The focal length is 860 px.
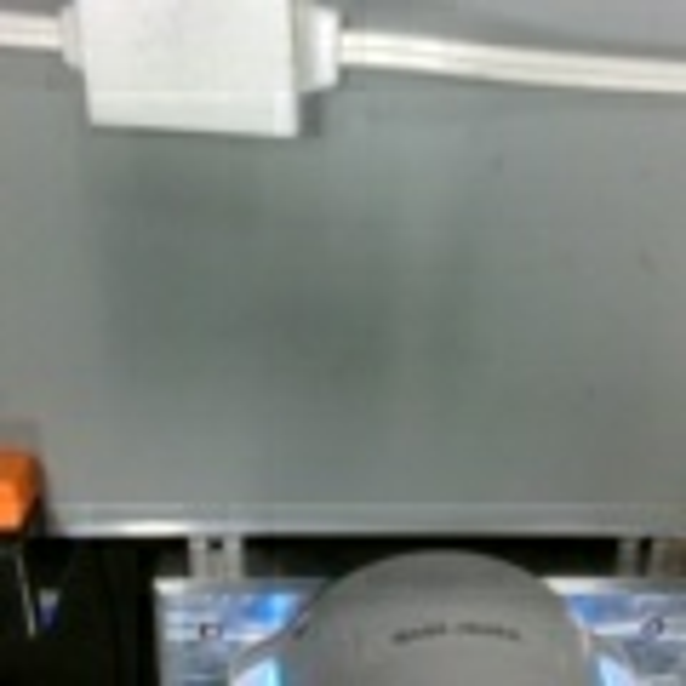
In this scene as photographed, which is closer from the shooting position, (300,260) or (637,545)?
(300,260)

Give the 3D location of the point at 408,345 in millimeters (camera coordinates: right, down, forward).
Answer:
(10, -7, 229)

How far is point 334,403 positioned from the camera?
235mm

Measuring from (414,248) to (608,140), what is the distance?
5.3 centimetres

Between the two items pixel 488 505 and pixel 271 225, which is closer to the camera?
pixel 271 225

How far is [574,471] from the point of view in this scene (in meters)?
0.248

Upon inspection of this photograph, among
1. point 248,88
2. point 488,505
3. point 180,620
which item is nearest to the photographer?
point 248,88

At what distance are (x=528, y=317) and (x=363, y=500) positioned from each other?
7.1 centimetres

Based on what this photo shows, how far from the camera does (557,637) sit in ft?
1.202

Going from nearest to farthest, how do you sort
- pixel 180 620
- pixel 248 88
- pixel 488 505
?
pixel 248 88
pixel 488 505
pixel 180 620

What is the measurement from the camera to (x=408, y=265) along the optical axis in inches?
8.65

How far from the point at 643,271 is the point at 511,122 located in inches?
2.04

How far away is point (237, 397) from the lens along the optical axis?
233 millimetres

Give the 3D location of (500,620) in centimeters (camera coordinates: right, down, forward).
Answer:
(5.3, 10.3, 35.7)

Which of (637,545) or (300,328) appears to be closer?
(300,328)

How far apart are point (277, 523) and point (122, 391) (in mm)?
58

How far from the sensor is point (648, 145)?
21.1 centimetres

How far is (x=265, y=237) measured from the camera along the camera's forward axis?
0.706 ft

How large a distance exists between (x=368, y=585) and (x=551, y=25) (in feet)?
0.814

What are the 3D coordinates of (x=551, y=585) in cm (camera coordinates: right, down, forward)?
(8.3, 9.9, 39.9)

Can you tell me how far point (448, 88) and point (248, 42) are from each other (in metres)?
0.053

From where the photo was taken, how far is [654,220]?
0.218 metres

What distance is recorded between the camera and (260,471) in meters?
0.243
